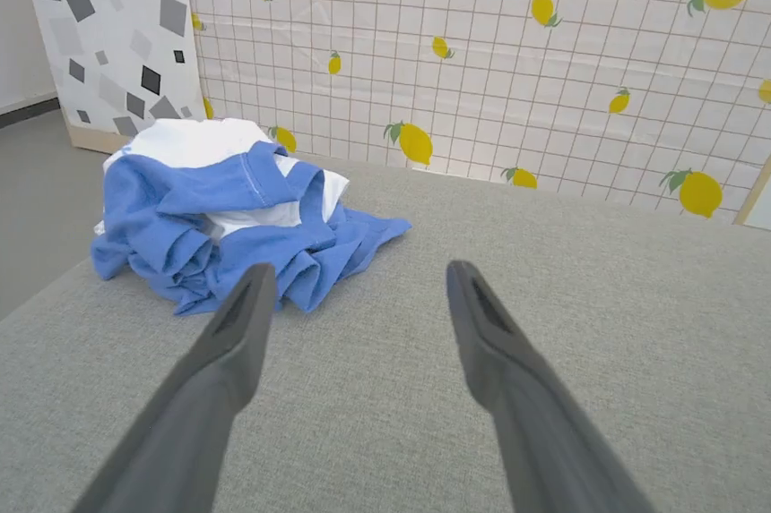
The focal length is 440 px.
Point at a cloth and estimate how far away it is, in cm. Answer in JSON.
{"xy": [161, 196], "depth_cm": 29.9}
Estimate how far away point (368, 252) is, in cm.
33.7
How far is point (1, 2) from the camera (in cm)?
139.9
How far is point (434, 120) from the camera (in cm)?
96.5
